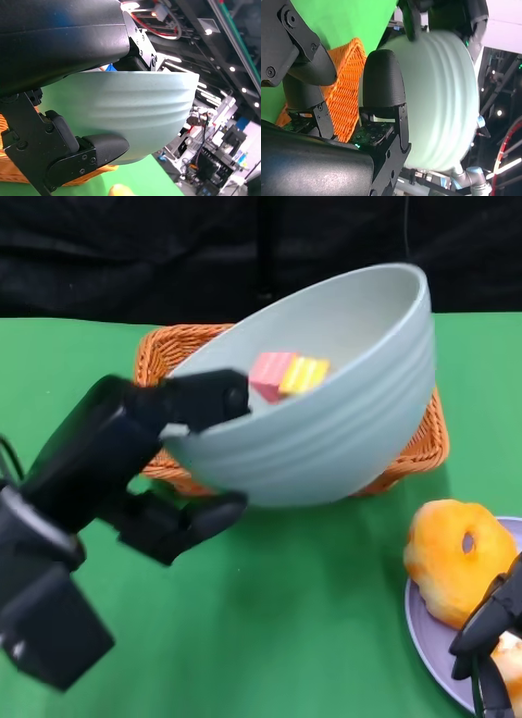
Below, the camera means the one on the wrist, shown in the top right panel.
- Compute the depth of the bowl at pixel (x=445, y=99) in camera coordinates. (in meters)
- 0.227 m
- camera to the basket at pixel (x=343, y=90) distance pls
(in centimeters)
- 57.9 cm
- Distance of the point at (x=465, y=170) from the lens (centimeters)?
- 164.5 cm
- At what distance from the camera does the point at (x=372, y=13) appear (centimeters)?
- 71.5 cm
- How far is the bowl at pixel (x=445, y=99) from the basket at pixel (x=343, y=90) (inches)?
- 15.6 in
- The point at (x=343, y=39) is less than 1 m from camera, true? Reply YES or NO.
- YES
